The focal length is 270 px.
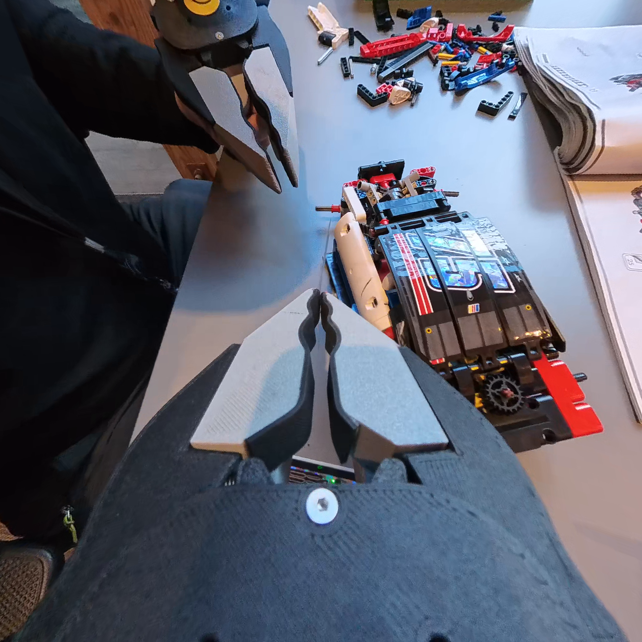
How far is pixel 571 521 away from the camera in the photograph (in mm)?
160

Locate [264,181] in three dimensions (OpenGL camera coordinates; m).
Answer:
(-0.044, 0.109, -0.211)

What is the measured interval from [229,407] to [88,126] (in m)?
0.438

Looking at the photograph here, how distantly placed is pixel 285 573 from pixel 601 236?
33.2 centimetres

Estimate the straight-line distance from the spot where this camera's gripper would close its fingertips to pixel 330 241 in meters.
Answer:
0.121

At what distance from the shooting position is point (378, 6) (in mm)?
419

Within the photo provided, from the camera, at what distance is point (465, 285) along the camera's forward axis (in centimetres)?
15.2

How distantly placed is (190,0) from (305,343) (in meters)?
0.272

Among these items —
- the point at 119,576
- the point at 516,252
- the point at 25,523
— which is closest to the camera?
the point at 119,576

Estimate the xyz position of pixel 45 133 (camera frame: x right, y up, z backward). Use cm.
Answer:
(-23.6, 16.1, -23.1)

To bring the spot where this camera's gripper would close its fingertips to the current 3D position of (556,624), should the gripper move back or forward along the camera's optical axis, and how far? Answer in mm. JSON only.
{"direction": "back", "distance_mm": 115}

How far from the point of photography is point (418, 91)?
33.0 cm

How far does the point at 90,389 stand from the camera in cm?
26.4

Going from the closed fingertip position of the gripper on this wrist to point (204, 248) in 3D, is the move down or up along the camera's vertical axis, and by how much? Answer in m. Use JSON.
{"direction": "up", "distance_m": 0.057}

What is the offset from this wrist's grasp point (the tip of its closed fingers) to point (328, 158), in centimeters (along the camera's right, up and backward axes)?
(0.8, 16.8, -14.9)

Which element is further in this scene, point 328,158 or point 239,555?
point 328,158

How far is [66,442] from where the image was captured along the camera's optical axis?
0.874ft

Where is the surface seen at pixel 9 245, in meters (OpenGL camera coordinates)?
(-0.231, 0.056, -0.200)

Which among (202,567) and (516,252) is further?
(516,252)

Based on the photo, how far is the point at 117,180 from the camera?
53.91 inches

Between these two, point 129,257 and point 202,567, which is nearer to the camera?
point 202,567

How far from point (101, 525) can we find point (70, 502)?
0.330 m

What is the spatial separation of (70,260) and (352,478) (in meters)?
0.293

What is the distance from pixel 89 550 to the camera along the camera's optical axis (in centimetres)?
4.7

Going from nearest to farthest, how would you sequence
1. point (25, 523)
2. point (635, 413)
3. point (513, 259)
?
point (513, 259) → point (635, 413) → point (25, 523)

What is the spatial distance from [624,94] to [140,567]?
43.3cm

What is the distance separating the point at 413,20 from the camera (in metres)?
0.396
